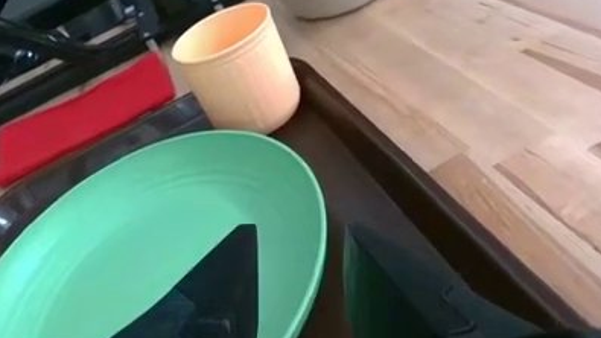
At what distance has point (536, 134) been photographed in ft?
1.06

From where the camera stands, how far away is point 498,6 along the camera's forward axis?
45.3cm

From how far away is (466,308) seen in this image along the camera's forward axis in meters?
0.07

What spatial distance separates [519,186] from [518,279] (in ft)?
0.28

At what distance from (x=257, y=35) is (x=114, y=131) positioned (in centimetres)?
24.6

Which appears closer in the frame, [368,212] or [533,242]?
[533,242]

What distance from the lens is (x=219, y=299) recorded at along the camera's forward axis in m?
0.07

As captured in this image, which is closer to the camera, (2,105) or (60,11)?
(2,105)

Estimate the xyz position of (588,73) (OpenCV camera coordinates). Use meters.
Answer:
(0.193, -0.065, 0.350)

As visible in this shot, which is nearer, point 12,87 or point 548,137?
point 548,137

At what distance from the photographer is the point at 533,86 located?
360 millimetres

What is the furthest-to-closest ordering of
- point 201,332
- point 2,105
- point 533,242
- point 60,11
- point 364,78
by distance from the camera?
point 60,11 > point 2,105 > point 364,78 > point 533,242 > point 201,332

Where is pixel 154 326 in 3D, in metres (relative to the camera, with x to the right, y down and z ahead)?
(-0.019, 0.020, 0.061)

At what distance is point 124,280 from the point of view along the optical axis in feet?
1.11

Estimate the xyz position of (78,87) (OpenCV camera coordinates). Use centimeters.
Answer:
(-32.4, -11.8, 68.3)

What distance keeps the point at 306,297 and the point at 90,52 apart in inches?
23.03

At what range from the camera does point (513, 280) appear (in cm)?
23.2

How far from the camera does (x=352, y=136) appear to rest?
1.178ft

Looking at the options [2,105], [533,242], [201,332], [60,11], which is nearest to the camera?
[201,332]

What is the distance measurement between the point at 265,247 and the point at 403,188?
0.09 meters

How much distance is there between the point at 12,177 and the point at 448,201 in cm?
46.8

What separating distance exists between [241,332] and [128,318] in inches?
10.57

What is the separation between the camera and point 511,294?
0.765 feet
